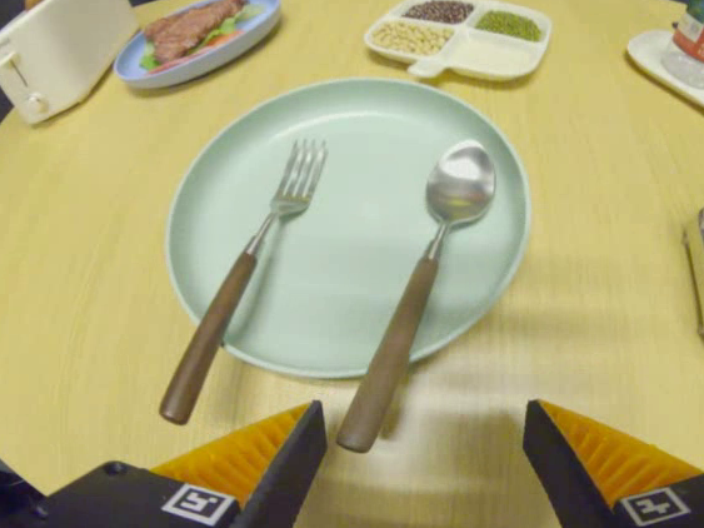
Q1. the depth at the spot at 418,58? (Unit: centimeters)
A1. 28.4

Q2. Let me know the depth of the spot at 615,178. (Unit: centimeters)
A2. 21.8

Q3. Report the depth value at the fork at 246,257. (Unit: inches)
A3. 8.1

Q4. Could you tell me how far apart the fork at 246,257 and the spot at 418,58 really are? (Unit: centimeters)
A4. 22.7

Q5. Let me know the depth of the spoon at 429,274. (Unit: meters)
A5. 0.192

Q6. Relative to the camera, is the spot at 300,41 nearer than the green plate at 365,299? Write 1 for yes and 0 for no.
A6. 0

